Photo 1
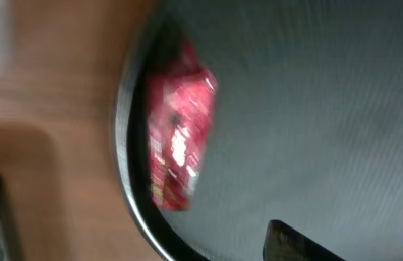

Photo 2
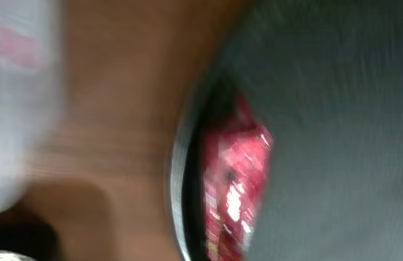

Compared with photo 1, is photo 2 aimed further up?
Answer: yes
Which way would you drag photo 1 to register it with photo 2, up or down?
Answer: down
